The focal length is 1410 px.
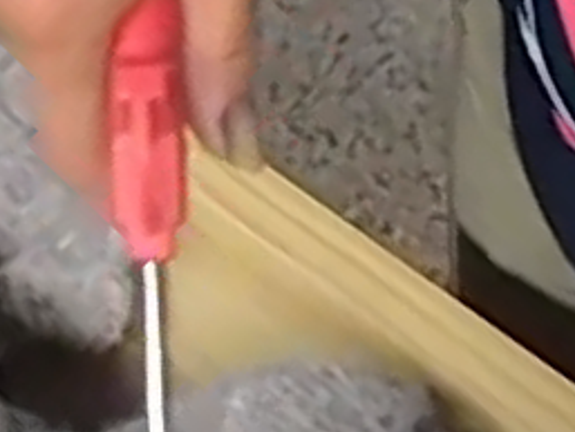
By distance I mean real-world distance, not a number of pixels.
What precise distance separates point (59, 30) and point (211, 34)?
37 millimetres

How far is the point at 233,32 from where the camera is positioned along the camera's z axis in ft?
1.109

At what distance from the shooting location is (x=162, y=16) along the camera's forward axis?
0.330 m

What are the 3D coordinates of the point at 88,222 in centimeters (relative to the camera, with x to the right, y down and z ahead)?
(-7.8, 0.3, 55.8)

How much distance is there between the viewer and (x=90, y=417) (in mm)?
533

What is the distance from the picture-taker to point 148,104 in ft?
1.017

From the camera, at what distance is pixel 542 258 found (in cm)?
65.4

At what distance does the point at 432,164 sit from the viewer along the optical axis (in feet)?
4.694

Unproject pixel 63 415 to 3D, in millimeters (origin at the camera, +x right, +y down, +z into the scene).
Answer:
(-84, 75, 531)

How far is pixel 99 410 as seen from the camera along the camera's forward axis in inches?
20.99

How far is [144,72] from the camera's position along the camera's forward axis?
312mm

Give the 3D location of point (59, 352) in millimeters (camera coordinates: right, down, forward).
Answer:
(-87, 52, 536)

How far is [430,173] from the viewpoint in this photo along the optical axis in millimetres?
1429
